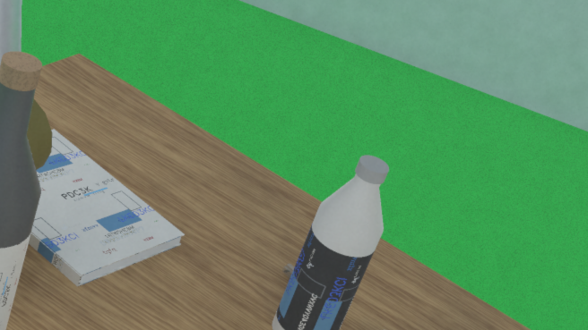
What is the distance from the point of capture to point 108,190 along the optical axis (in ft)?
4.241

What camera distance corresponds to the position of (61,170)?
1.295 meters

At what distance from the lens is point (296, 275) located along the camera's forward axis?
1.163 m

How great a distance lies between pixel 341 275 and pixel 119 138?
40.9 centimetres

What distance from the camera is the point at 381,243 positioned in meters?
1.408

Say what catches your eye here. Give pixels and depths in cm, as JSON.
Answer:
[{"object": "book", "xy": [92, 218], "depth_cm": 123.9}]

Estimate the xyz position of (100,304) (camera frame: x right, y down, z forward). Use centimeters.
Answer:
(-19.0, 13.8, 114.9)

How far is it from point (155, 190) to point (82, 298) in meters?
0.230

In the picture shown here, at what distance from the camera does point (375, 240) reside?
44.30 inches

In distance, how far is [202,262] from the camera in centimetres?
126.0

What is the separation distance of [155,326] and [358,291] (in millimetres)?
264

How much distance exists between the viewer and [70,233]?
1.204 m

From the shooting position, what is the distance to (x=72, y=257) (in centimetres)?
117.3

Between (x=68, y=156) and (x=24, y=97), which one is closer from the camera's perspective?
(x=24, y=97)

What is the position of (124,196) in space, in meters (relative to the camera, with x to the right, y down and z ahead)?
(-0.188, 0.035, 1.292)

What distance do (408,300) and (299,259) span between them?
0.216m
